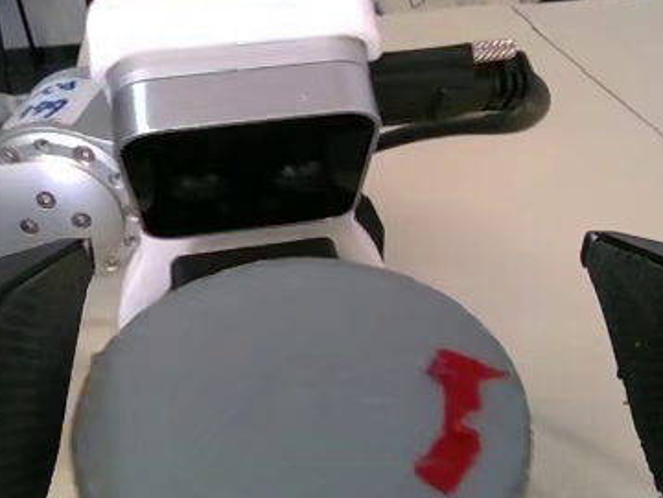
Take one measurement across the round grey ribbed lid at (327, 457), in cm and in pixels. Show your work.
True size ~ 4.5 cm
Edge pixels: (74, 457), (527, 457)
Apparent size = 527 - 74 = 453 px
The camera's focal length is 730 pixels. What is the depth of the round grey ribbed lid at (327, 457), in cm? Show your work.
Depth = focal length * true size / apparent size = 730 * 4.5 / 453 = 7.3 cm
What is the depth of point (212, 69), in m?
0.111
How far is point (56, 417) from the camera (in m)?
0.082
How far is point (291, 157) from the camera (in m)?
0.122
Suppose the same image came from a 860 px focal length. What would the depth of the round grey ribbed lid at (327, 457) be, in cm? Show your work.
Depth = focal length * true size / apparent size = 860 * 4.5 / 453 = 8.5 cm
